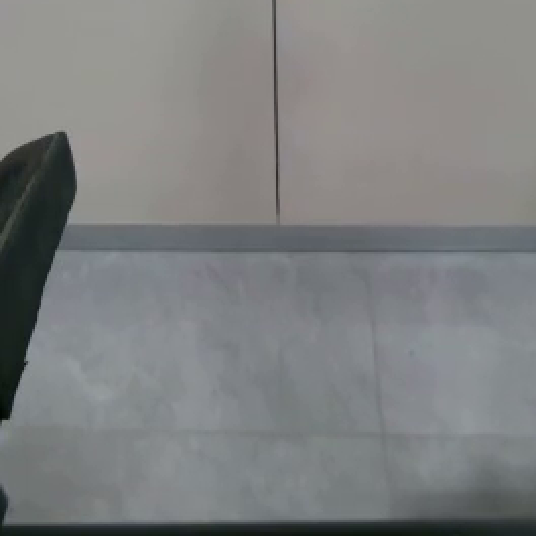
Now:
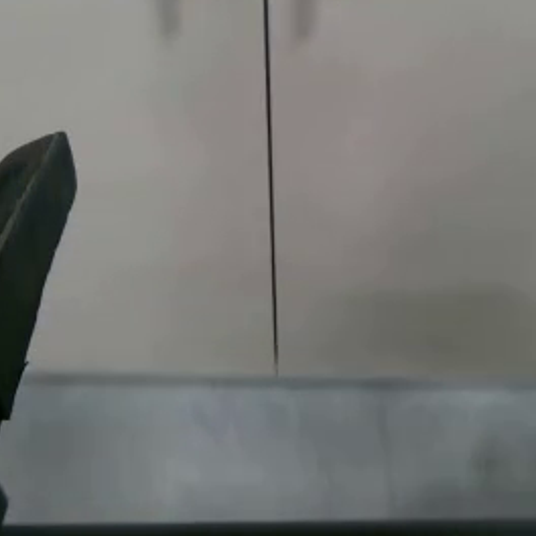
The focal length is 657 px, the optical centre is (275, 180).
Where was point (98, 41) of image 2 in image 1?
out of view
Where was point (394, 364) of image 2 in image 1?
[371, 211]
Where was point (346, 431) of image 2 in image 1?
[334, 285]
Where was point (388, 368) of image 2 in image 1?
[367, 216]
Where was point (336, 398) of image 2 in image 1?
[326, 262]
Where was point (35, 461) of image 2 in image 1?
[77, 307]
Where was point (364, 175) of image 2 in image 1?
[341, 21]
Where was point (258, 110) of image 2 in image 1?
out of view
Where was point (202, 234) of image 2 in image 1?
[220, 76]
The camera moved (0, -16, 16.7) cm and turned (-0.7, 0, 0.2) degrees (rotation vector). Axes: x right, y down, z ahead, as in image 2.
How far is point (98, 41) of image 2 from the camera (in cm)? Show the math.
In image 1: out of view, so can't triangulate
Depth ≈ 39.0 cm
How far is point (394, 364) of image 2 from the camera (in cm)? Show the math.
In image 1: (371, 211)
Lens distortion: small
Without the rotation = (371, 211) rotated by (0.7, 0, -0.2) degrees = (371, 203)
Parallax in y = 203 − 364 = -161 px
Pixels from centre = 203 − 180 = 23 px
Depth = (focal length × move down − pixels from centre × move ahead) / parallax = (657 × (-16) − 23 × 16.7) / (-161) = (-10512 − 384.1) / (-161) = -10896.1 / (-161) = 67.7 cm
